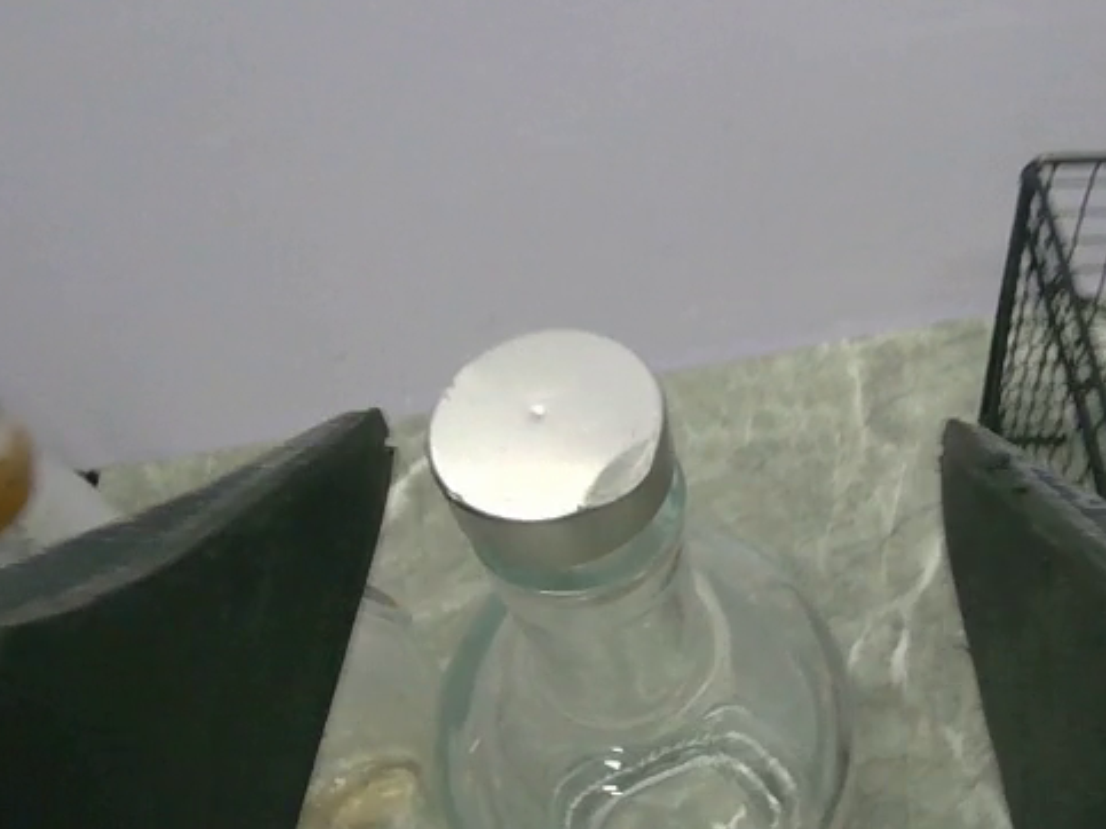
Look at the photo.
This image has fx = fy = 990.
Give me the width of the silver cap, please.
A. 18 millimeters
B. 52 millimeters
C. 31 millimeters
C.
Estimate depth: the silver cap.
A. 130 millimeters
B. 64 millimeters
A.
